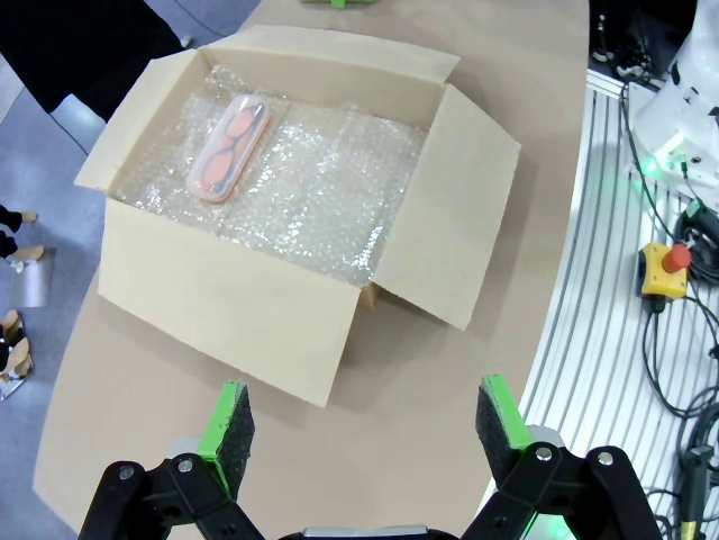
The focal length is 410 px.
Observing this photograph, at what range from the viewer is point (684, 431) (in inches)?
19.04

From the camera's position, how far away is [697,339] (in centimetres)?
52.7

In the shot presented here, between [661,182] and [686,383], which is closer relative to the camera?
[686,383]

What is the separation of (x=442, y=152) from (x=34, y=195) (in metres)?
2.43

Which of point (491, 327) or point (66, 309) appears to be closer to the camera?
point (491, 327)

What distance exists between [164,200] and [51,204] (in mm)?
1911

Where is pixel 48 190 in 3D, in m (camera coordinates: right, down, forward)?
(-1.737, -0.479, 1.783)

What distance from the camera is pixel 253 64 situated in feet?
1.62

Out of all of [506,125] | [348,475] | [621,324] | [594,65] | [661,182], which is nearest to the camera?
[348,475]

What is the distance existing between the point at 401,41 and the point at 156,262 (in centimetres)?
48.6

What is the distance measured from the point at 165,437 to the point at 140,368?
95 millimetres

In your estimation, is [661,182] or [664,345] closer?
[664,345]

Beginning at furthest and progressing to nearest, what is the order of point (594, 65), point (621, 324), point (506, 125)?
point (594, 65) > point (621, 324) > point (506, 125)

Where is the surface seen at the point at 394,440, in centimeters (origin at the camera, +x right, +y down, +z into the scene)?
(3.9, 17.7, 41.6)

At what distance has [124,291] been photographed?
1.457 feet

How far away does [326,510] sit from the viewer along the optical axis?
0.40 metres

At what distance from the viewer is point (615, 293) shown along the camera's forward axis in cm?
56.9

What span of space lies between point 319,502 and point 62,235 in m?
1.99

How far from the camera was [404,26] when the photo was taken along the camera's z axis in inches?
22.81

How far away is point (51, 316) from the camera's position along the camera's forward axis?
155.7 cm

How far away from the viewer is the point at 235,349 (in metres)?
0.41

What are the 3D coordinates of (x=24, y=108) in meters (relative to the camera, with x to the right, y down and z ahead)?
(-2.442, -1.221, 2.059)

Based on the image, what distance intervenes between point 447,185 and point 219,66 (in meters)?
0.38
